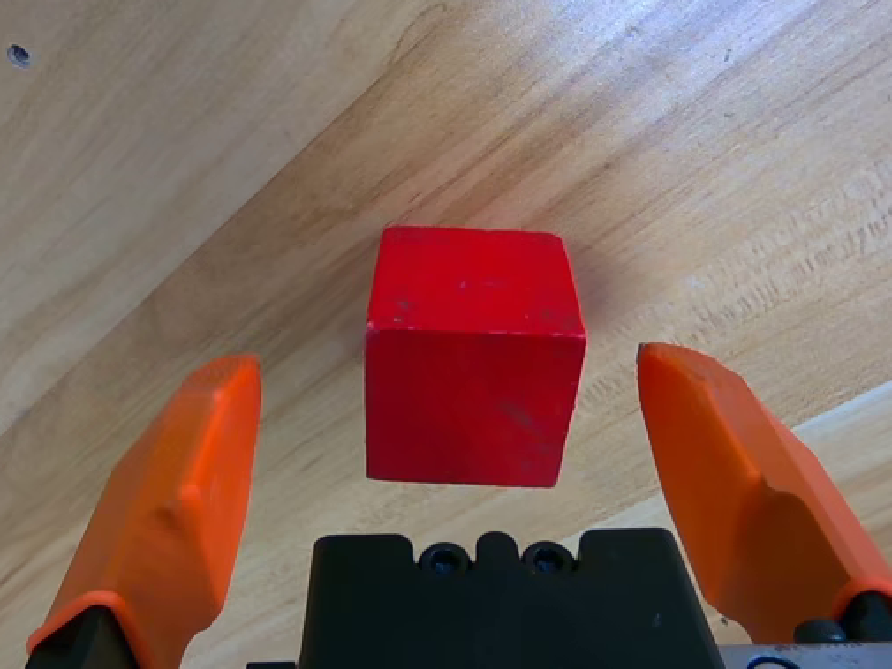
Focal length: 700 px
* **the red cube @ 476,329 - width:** 3.9cm
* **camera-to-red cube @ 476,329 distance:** 12.4cm
